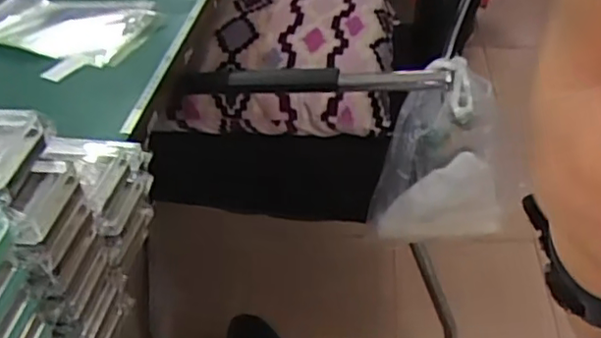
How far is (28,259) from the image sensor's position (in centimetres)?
29.4

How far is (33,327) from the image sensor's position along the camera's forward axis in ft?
1.017

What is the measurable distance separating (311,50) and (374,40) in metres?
0.091

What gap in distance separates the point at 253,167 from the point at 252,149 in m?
0.031

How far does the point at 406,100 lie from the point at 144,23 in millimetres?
311

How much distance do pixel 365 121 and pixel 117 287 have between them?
0.439 meters

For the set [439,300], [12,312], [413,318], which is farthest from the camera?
[413,318]

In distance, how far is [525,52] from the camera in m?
1.545

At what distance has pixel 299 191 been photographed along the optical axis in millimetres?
858

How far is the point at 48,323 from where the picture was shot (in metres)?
0.319

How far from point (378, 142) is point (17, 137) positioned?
0.518 m

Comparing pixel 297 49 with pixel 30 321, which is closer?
pixel 30 321

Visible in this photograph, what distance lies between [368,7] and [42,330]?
666mm

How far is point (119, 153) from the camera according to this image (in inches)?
16.20

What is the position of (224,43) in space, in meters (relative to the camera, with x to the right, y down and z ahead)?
(-0.104, -0.171, 0.848)

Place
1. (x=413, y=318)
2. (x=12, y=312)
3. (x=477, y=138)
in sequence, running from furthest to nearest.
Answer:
(x=413, y=318) → (x=477, y=138) → (x=12, y=312)

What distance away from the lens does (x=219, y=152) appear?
0.827m

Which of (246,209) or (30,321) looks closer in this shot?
(30,321)

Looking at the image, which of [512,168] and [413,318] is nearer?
[512,168]

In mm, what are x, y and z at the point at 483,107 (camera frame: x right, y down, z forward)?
(201, -67, 675)

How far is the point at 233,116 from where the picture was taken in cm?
78.8

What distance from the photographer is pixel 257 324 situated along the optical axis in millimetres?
1079

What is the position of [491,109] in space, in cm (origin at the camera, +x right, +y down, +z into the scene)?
(21.1, -6.6, 67.9)
